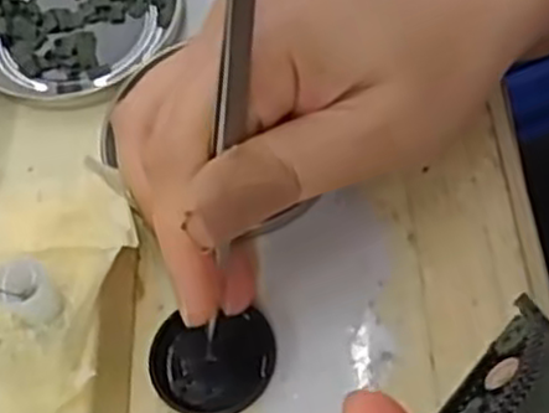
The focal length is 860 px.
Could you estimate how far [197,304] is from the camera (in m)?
0.238

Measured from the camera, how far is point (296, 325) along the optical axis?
0.264 m

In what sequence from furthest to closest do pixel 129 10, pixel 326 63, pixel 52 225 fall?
1. pixel 129 10
2. pixel 52 225
3. pixel 326 63

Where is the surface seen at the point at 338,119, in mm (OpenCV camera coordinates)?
(17, -23, 227)

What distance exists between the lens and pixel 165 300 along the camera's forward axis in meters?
0.276

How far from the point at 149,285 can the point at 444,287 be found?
0.303 ft

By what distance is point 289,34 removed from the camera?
22.4cm

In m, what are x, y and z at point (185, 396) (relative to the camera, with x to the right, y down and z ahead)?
(-0.025, 0.055, 0.259)

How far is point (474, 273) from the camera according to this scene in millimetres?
265

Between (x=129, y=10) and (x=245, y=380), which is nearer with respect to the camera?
(x=245, y=380)

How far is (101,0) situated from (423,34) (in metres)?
0.152

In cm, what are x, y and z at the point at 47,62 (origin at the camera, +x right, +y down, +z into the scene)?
(-8.1, -5.2, 32.6)

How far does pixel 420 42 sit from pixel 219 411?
120 millimetres

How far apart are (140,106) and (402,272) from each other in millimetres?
94

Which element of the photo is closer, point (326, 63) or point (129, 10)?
point (326, 63)

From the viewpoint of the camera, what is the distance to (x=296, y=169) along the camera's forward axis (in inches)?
8.86

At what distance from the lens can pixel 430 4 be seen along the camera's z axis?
0.238 m

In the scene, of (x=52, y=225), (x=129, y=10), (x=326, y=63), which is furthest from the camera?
(x=129, y=10)

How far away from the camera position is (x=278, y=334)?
0.863 feet

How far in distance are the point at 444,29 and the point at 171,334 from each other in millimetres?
121

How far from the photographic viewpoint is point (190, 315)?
0.784 ft

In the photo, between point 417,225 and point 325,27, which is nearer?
point 325,27

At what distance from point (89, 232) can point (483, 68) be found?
122mm
